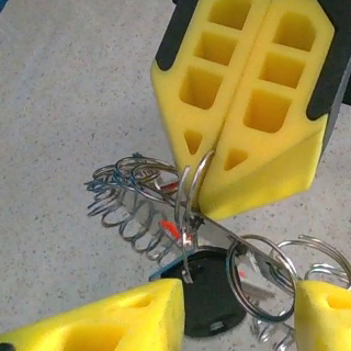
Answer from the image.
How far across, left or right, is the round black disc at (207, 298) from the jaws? 0.8 cm to the left
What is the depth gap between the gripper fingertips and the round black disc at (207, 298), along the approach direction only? about 1.7 cm
